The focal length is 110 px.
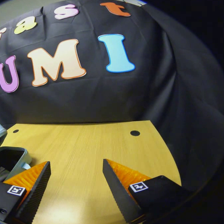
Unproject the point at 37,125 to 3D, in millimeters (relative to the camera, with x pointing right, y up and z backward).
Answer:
(-565, -115, -655)

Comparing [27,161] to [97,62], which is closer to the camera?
[27,161]

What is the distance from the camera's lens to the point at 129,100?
2.223 feet

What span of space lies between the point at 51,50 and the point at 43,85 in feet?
0.93

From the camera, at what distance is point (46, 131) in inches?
22.91

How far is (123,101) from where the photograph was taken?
675mm

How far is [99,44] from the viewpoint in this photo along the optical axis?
536 millimetres

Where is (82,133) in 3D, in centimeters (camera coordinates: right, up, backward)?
(-16.8, -14.1, -58.8)

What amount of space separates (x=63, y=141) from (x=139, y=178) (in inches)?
20.09

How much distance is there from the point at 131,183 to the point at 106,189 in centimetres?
27.9

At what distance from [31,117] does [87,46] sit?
0.70 meters

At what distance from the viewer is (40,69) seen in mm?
509

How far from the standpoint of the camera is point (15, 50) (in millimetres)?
404

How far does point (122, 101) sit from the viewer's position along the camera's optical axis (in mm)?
672

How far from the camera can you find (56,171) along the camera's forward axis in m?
0.32

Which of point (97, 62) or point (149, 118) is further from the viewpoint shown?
point (149, 118)

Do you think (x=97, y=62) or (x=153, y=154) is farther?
(x=97, y=62)
